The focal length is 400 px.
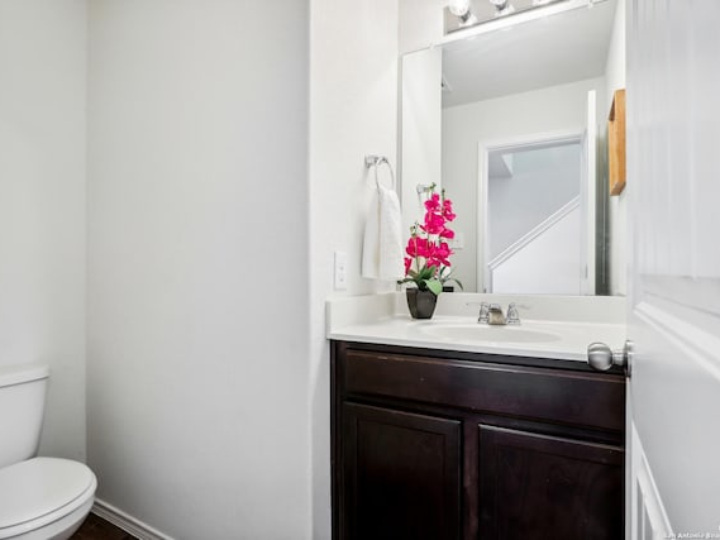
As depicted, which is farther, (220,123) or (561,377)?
(220,123)

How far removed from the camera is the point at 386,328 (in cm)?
141

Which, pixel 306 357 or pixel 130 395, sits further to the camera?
pixel 130 395

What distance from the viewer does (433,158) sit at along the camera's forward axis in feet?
5.94

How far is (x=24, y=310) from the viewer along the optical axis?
1652mm

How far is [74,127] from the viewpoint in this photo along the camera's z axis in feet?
5.93

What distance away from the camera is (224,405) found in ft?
4.59

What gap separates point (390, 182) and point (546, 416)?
1.09 metres

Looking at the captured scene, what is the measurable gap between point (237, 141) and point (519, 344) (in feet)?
3.63

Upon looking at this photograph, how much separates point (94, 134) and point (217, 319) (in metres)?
1.12

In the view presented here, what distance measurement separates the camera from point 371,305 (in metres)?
1.57

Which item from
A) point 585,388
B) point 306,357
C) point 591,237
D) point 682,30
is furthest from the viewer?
point 591,237

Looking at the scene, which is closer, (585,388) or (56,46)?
(585,388)

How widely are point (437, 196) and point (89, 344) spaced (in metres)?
1.70

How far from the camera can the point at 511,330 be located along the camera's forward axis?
1.45 metres

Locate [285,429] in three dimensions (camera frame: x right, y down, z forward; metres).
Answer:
(-0.24, 0.51, 1.27)

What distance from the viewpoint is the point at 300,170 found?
124cm

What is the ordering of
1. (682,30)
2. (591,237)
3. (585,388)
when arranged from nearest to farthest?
(682,30)
(585,388)
(591,237)

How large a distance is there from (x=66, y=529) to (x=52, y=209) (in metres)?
1.25

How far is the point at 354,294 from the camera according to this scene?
58.8 inches

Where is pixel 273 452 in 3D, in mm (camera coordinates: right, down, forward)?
(-278, 590, 1294)

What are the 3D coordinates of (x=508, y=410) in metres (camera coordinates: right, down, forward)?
(0.39, 0.37, 1.05)

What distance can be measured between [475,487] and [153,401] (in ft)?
4.10
